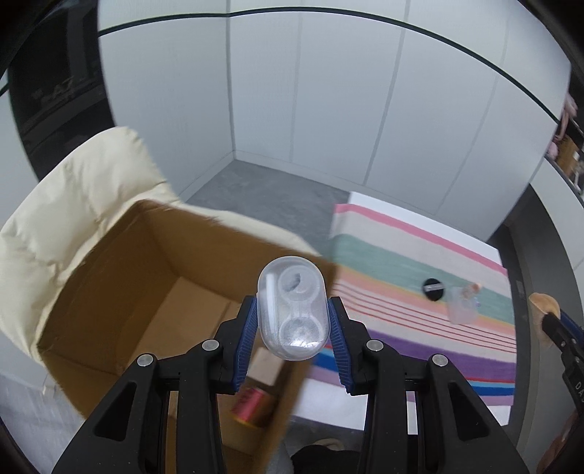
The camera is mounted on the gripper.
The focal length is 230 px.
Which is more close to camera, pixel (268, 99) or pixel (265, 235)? Pixel (265, 235)
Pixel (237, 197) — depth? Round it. ~124 centimeters
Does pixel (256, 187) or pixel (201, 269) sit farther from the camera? Pixel (256, 187)
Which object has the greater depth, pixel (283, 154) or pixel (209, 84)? Pixel (283, 154)
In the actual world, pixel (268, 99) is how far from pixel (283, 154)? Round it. ~36 centimeters
